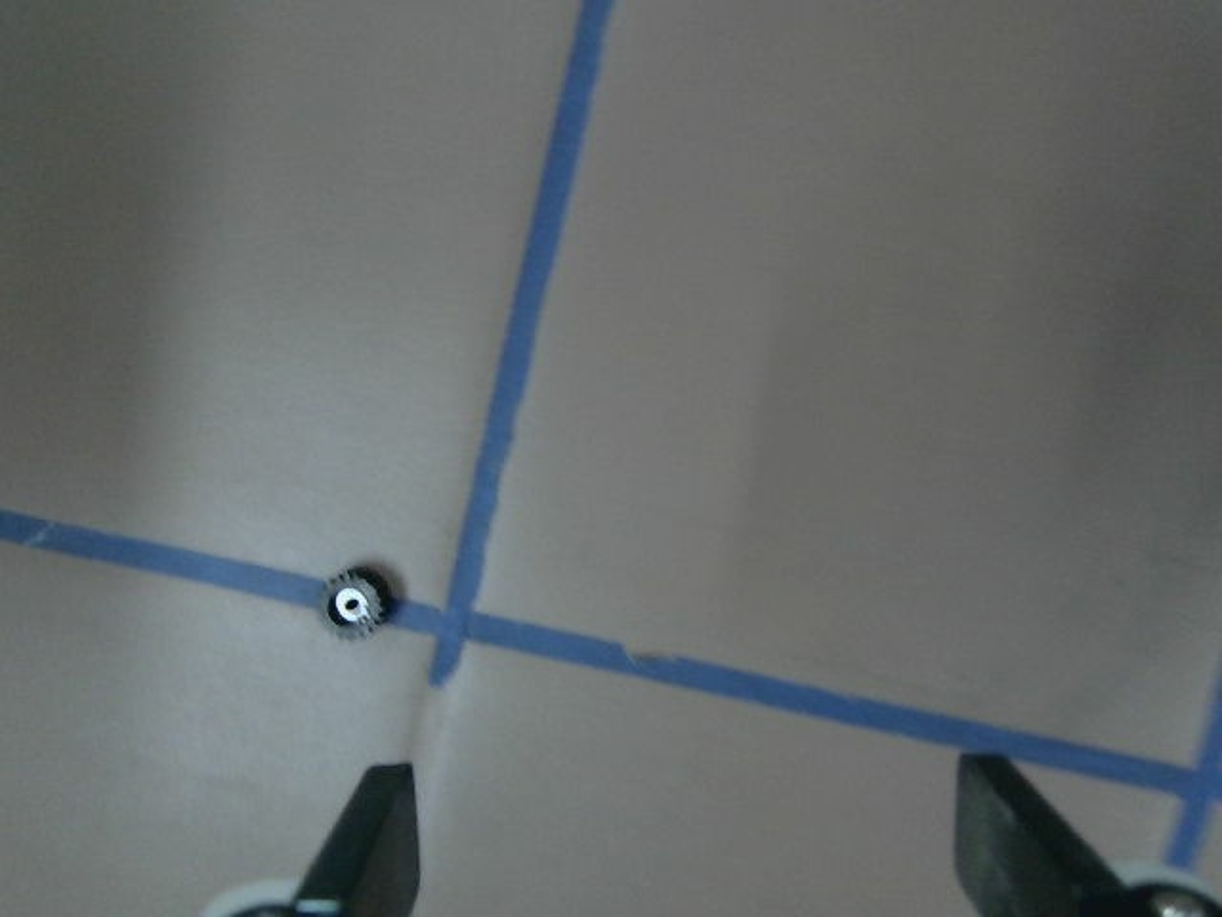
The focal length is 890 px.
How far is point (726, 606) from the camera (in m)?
0.284
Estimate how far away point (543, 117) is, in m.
0.270
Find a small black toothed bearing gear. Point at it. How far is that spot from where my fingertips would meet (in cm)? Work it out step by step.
Where the fingertips would meet: pixel (680, 778), depth ~ 16.0 cm
Small black toothed bearing gear: pixel (358, 600), depth ~ 28.6 cm
Ahead = object depth - fingertip depth = 28.6 - 16.0 = 12.6 cm
Right of the fingertips ~ -9.4 cm
Down from the fingertips ~ -1.2 cm
Straight-line distance = sqrt(ahead**2 + right**2 + down**2) = sqrt(12.6**2 + (-9.4)**2 + (-1.2)**2) = 15.8 cm
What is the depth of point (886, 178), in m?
0.268
